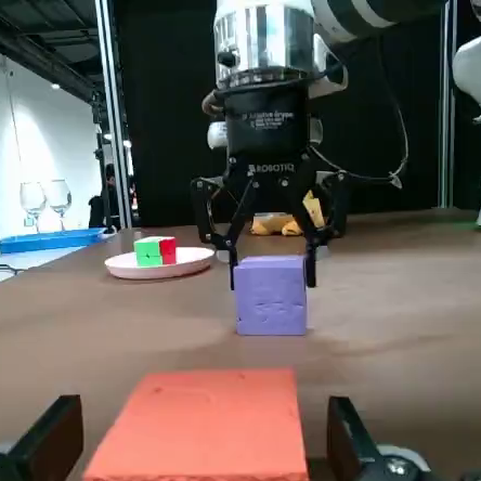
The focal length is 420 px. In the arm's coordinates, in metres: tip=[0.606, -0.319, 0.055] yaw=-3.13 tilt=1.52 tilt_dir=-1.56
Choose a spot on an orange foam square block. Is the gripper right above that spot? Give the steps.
Orange foam square block: pixel (202, 444)
Spot straight below the gripper: (207, 402)
Offset right in the image: about 0.002 m
Offset up in the image: about -0.036 m
Image right, in the arm's axes = (cos(yaw), sin(yaw)) = (cos(-3.13), sin(-3.13)) = (-1.000, -0.012)
Image up, in the arm's axes = (-sin(yaw), cos(yaw)) = (0.012, -1.000)
Move = offset right * image right + offset up * image up = 0.002 * (-1.000, -0.012) + (-0.036) * (0.012, -1.000) = (-0.002, 0.036) m
Goal = tip + move = (0.606, -0.319) + (-0.002, 0.036) = (0.604, -0.283) m
Length of the move = sqrt((-0.002)^2 + 0.036^2) = 0.036 m
Lined up (within 0.02 m)? 0.036 >= 0.02, so no
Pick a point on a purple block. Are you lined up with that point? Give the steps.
Purple block: pixel (269, 282)
Spot straight below the gripper: (207, 402)
Offset right in the image: about 0.039 m
Offset up in the image: about 0.207 m
Image right, in the arm's axes = (cos(yaw), sin(yaw)) = (cos(-3.13), sin(-3.13)) = (-1.000, -0.012)
Image up, in the arm's axes = (-sin(yaw), cos(yaw)) = (0.012, -1.000)
Move = offset right * image right + offset up * image up = 0.039 * (-1.000, -0.012) + 0.207 * (0.012, -1.000) = (-0.037, -0.207) m
Goal = tip + move = (0.606, -0.319) + (-0.037, -0.207) = (0.569, -0.526) m
Length of the move = sqrt((-0.037)^2 + (-0.207)^2) = 0.210 m
Lined up (within 0.02 m)? 0.210 >= 0.02, so no
